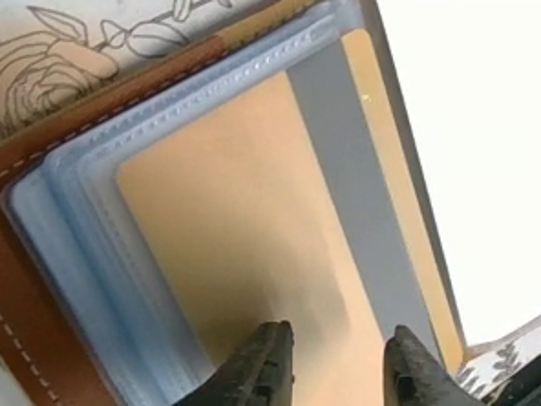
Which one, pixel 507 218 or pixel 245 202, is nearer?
pixel 245 202

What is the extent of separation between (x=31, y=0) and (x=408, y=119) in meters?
0.073

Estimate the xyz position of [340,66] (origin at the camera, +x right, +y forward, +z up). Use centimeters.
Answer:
(1.3, 14.6, 2.5)

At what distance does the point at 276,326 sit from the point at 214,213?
2.3 centimetres

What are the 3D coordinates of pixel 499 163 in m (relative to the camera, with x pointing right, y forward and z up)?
(0.052, 0.173, 0.009)

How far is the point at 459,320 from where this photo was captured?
0.592 feet

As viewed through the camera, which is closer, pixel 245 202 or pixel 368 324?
pixel 245 202

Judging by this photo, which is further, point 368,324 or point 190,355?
point 368,324

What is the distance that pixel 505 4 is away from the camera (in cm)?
16.2

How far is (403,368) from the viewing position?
11.5 cm

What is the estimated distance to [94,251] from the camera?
12.9 centimetres

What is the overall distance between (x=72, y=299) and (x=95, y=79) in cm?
3.6

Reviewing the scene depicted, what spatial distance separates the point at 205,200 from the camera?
5.36 inches

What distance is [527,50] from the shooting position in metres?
0.168

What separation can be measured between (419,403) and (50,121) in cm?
7.3

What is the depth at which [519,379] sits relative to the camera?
0.716ft

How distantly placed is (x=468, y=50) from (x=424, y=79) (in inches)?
0.49

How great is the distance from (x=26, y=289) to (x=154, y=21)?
49 mm

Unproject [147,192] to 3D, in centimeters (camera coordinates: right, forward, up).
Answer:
(-2.0, 13.0, 0.1)

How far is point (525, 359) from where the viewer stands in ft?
0.706

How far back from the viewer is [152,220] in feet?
0.433
